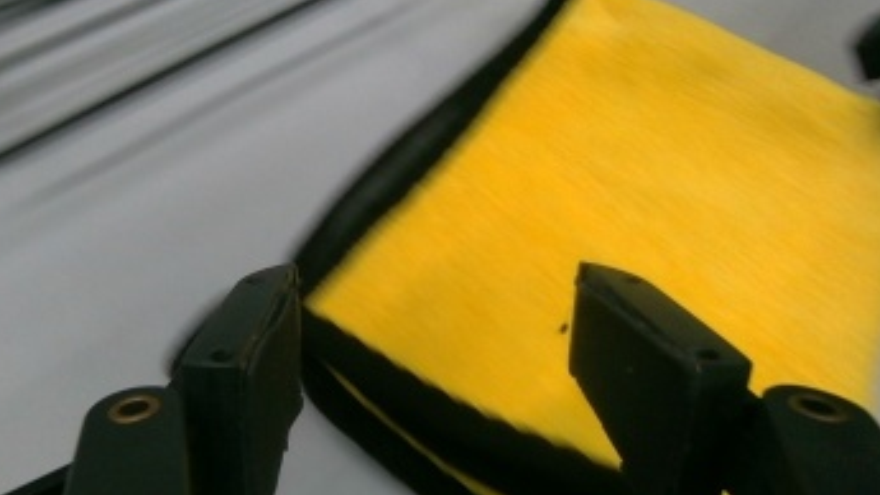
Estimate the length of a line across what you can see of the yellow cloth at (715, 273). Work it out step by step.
Real size ≈ 14.8 cm
Opposite edges: (452, 151), (877, 349)
Size in pixels = √((877 − 452)² + (349 − 151)²) = 469 px
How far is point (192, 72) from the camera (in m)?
0.225
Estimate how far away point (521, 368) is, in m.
0.163
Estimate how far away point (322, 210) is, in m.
0.195
